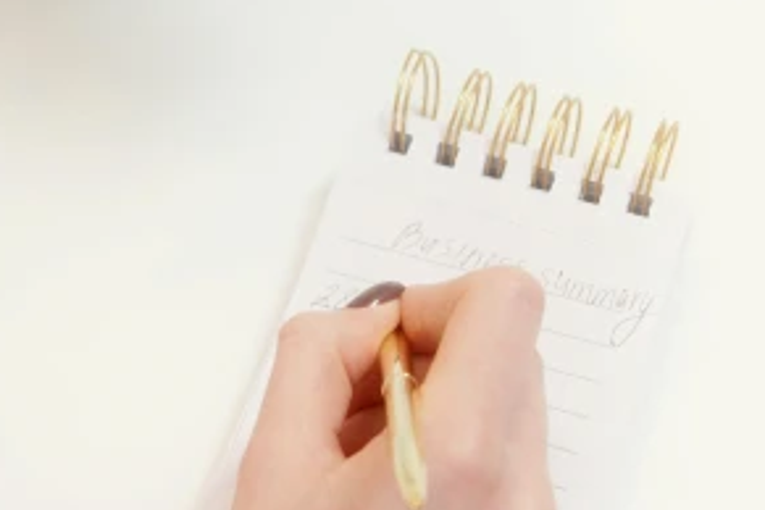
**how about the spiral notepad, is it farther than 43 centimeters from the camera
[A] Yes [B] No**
[A]

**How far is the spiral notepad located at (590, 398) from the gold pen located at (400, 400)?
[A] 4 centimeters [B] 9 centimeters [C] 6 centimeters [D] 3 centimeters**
[C]

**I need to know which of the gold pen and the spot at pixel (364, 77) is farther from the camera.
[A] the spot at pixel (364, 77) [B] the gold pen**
[A]

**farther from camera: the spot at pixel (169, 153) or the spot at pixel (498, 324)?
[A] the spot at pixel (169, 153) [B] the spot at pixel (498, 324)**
[A]

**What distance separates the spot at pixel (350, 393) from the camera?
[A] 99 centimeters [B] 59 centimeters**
[B]

